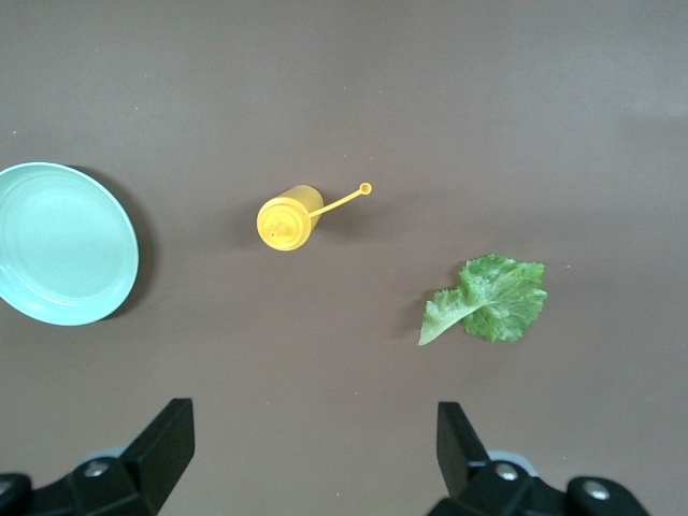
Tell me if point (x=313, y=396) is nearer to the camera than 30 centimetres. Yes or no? No.
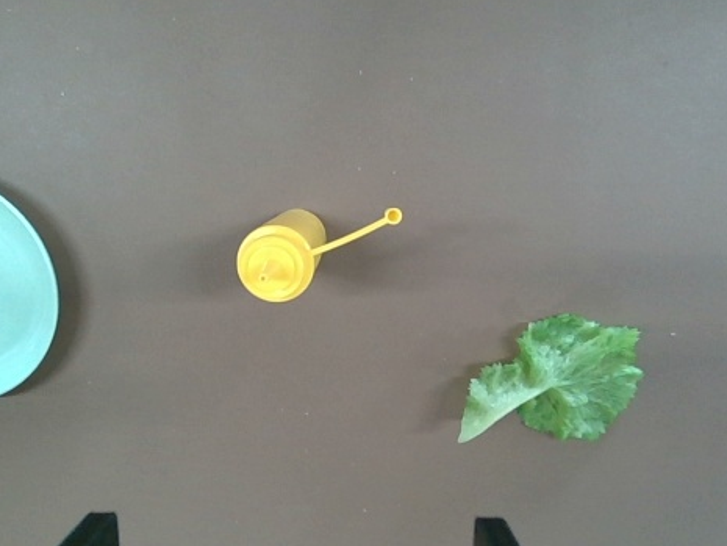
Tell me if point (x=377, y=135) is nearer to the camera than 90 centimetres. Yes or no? Yes.
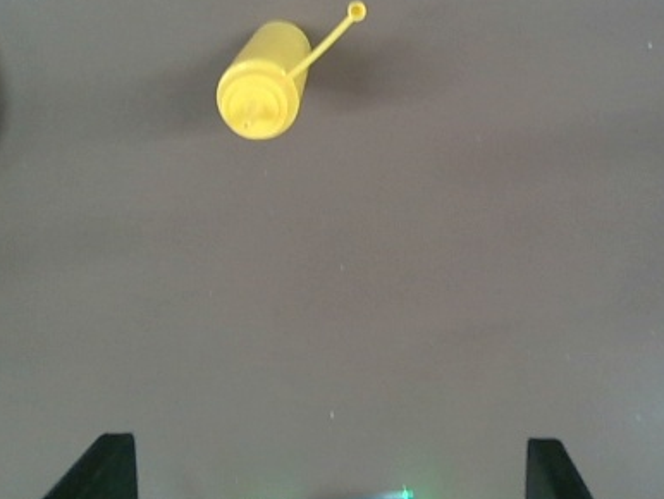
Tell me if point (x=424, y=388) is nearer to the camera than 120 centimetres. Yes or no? Yes.
